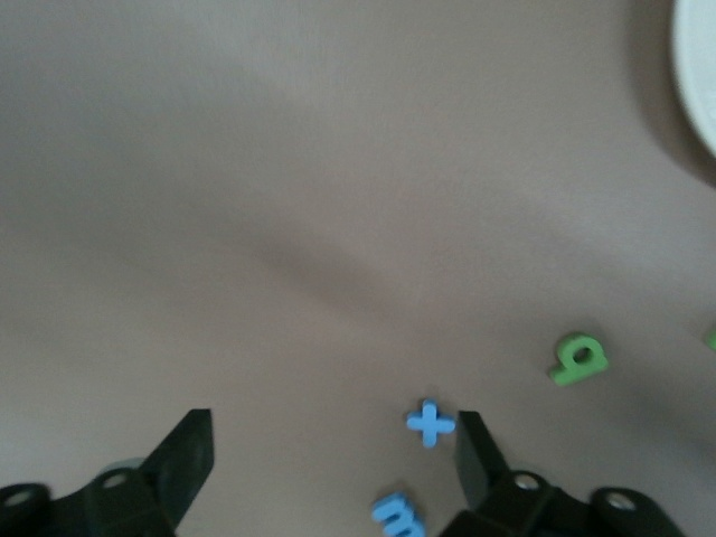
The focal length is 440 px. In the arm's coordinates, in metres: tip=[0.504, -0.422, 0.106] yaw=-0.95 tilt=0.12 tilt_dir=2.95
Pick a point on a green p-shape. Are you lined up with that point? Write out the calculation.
Green p-shape: at (580, 352)
Where the gripper would land: (361, 340)
Gap right in the picture ≈ 0.133 m
Gap up in the picture ≈ -0.004 m
Picture right, in the arm's axes = (cos(yaw), sin(yaw)) = (cos(-0.95), sin(-0.95)) = (0.582, -0.813)
Picture up, in the arm's axes = (-sin(yaw), cos(yaw)) = (0.813, 0.582)
Move = gap right × picture right + gap up × picture up = 0.133 × (0.582, -0.813) + (-0.004) × (0.813, 0.582) = (0.074, -0.110) m
Target = tip + move = (0.504, -0.422) + (0.074, -0.110) = (0.578, -0.532) m
Distance to move = √(0.074² + (-0.110)²) = 0.133 m
Lined up (within 0.02 m)? 0.133 ≥ 0.02, so no
